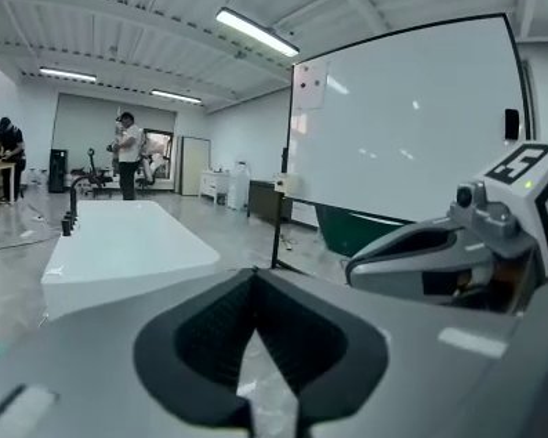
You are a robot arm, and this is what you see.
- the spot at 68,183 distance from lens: 3.5 meters.
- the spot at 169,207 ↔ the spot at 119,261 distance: 3.6 meters.
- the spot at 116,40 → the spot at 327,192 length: 3.8 meters.
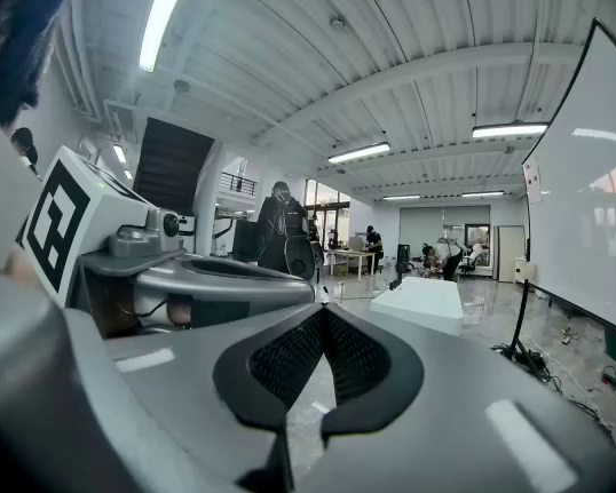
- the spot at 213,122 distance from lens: 2.2 meters.
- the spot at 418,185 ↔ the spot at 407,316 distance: 4.3 meters.
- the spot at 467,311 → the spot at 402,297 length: 1.8 meters.
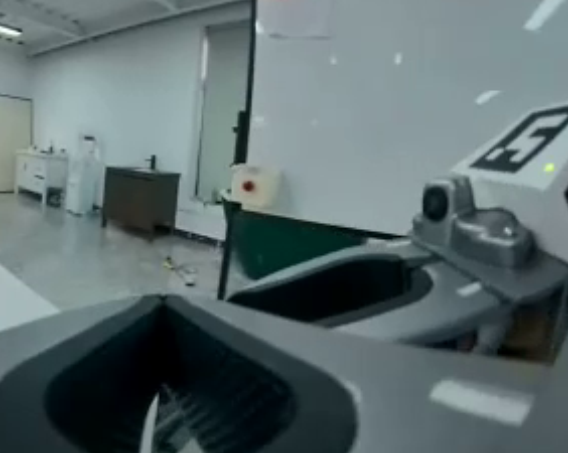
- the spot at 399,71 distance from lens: 0.8 meters.
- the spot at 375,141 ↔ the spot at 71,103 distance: 4.5 meters.
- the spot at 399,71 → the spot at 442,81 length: 0.1 meters.
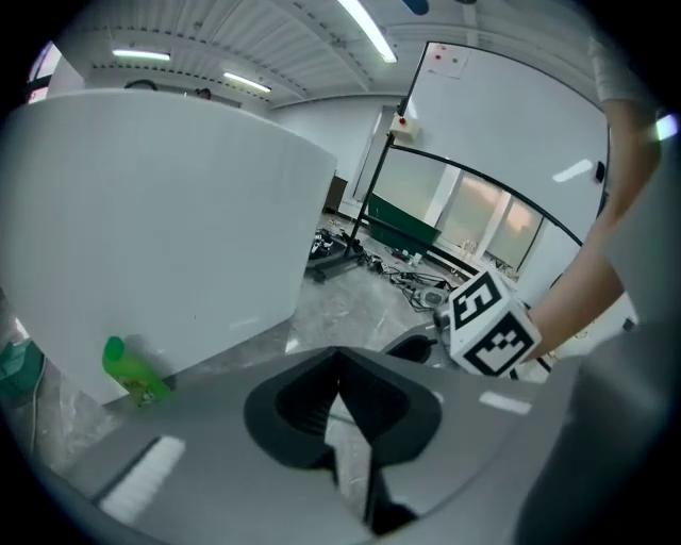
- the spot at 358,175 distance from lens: 2.9 meters.
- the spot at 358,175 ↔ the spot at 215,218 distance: 3.3 meters.
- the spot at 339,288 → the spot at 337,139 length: 3.6 meters.
